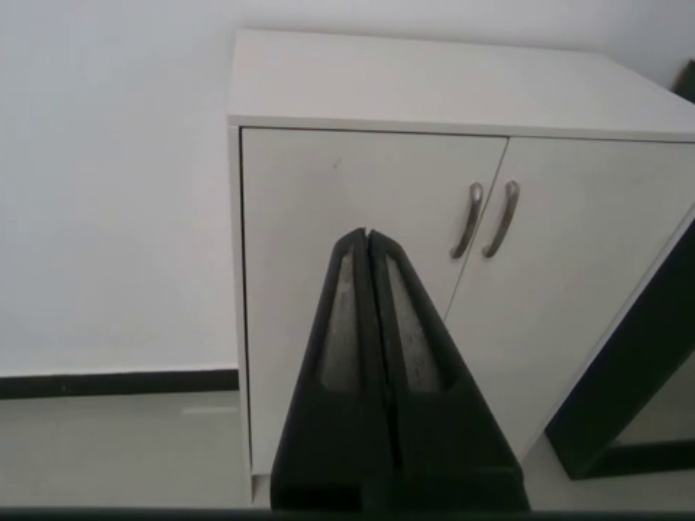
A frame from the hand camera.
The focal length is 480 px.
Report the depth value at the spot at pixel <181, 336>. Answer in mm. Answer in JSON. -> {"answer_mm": 841}
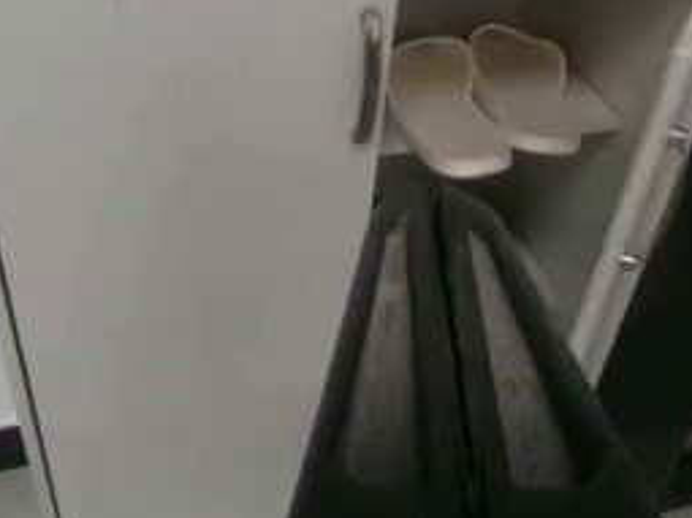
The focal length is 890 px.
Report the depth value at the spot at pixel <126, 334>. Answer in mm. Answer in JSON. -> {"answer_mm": 555}
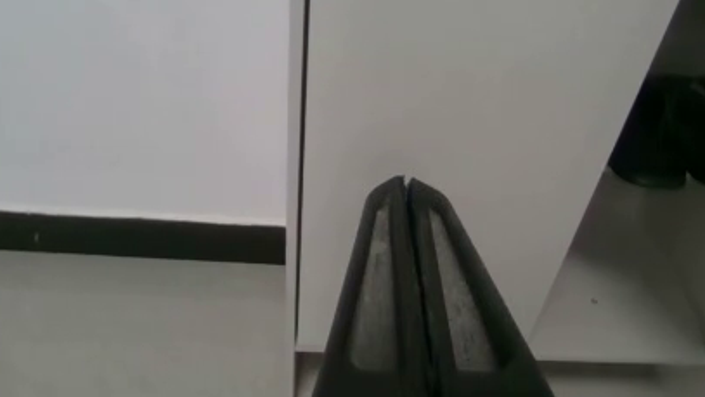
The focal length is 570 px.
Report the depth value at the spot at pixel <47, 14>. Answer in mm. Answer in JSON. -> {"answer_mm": 587}
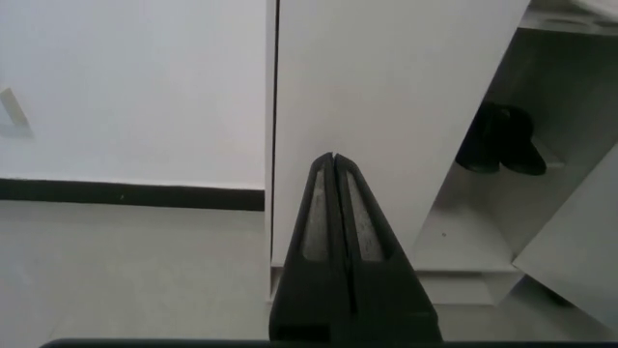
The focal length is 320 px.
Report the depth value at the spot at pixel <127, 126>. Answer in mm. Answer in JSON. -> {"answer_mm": 618}
